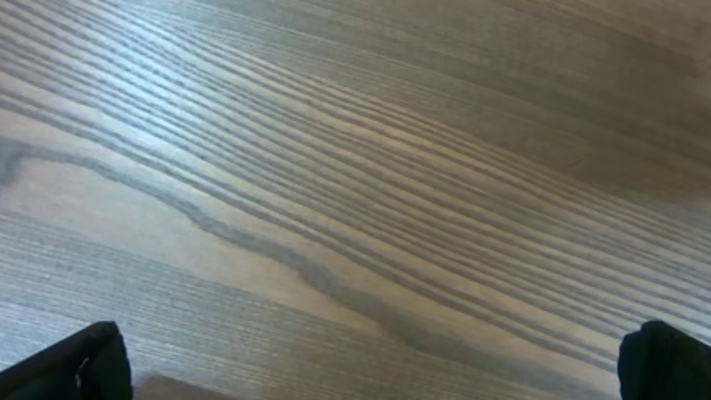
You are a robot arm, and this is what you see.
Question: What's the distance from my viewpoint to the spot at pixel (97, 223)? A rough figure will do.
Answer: Around 13 inches.

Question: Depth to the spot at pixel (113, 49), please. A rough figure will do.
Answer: Around 14 inches.

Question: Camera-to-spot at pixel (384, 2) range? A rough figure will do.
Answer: Around 14 inches.

